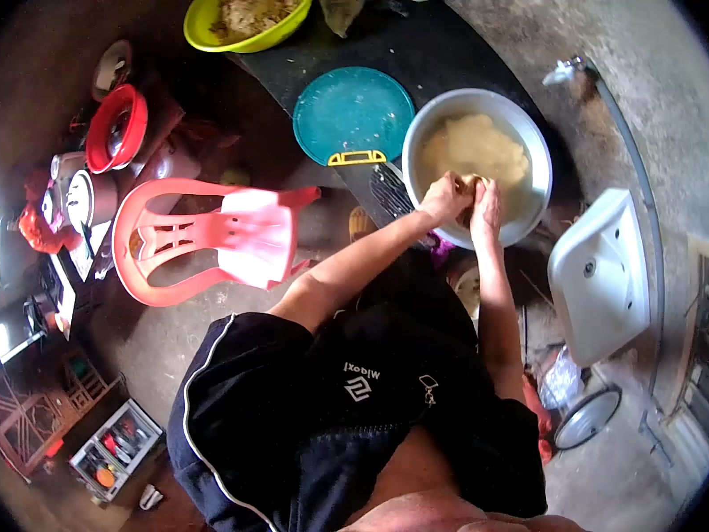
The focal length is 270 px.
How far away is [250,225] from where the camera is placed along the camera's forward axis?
1.00 meters

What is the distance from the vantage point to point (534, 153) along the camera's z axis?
52.0 centimetres

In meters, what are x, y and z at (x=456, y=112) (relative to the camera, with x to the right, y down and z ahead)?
(0.237, -0.352, 0.525)

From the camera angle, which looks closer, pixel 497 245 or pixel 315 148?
pixel 497 245

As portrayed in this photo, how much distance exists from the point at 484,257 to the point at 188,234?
0.99 meters

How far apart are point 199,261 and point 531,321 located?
7.138 ft

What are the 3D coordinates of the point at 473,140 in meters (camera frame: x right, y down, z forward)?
(0.288, -0.301, 0.563)

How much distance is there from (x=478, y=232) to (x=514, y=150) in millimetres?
320

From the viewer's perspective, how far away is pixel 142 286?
28.06 inches

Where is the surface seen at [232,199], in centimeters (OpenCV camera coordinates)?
(-47.3, -25.8, 96.4)

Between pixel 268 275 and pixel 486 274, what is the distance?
2.676 feet

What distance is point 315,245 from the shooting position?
57.64 inches

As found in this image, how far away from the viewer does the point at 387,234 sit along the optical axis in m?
0.42

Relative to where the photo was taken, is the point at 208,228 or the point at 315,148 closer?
the point at 315,148

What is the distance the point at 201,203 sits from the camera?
1341 mm

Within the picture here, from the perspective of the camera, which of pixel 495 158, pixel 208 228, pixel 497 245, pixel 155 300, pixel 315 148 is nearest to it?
pixel 497 245

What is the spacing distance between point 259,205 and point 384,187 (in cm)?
53.2

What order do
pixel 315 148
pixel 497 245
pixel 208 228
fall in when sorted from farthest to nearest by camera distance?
pixel 208 228
pixel 315 148
pixel 497 245

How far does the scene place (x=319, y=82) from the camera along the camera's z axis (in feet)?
1.93

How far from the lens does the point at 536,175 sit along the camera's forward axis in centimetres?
53.9

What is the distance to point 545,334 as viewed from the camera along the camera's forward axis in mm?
1376

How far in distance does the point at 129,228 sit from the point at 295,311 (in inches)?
30.02

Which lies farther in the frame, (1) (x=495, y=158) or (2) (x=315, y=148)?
(2) (x=315, y=148)
